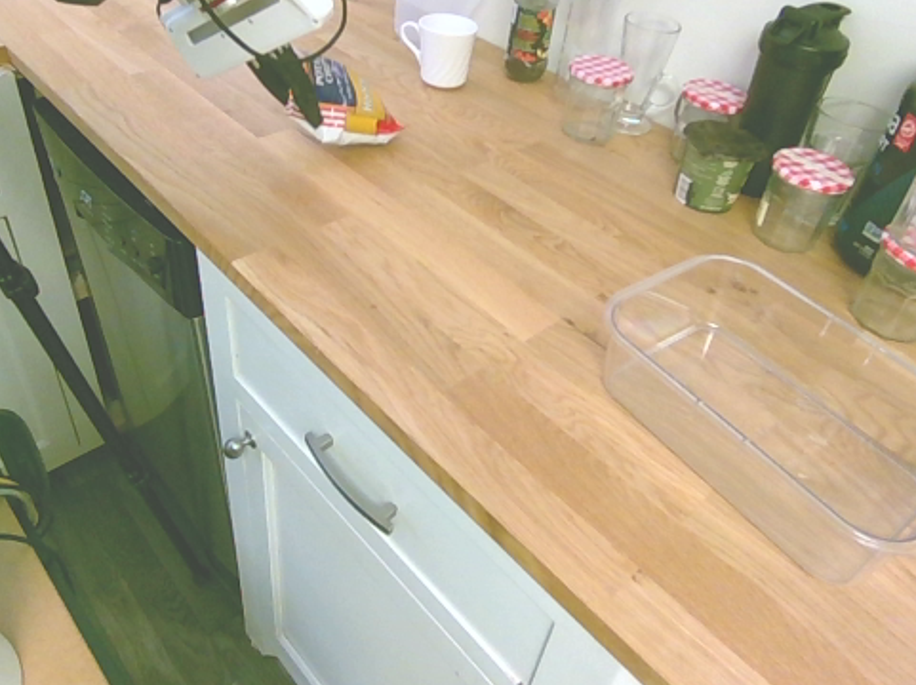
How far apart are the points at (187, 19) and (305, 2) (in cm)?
15.5
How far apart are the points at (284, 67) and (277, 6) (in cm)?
7.5
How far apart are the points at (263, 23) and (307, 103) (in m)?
0.099
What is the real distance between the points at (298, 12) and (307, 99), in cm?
11.5
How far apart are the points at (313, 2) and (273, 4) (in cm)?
4.1
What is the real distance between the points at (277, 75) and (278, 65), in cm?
1.4
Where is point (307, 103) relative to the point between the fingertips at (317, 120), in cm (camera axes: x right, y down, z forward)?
-0.6, -1.4, -2.6
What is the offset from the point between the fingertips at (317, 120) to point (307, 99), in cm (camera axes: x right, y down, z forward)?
-0.6, -1.8, -2.6
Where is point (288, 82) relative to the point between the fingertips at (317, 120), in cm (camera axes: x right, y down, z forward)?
-2.4, -3.3, -4.1
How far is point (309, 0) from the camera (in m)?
0.707
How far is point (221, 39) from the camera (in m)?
0.776
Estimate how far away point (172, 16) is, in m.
0.781
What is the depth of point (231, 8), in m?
0.745
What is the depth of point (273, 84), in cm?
80.5
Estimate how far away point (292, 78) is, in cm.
78.8
